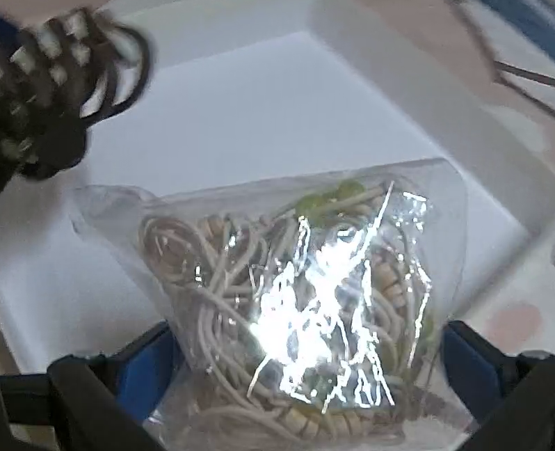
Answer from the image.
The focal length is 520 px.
(1) Quick one: depth of the spot at pixel (319,234)?
Solution: Roughly 12.9 cm
(2) Need to know if the spot at pixel (197,353) is further from the camera than the spot at pixel (310,53).
Solution: No
(3) Compare the spot at pixel (339,58) with the spot at pixel (186,211): which one is closer to the camera?
Solution: The spot at pixel (186,211)
(4) At what distance from the camera does the spot at pixel (406,126) appear?
Solution: Roughly 38.3 cm
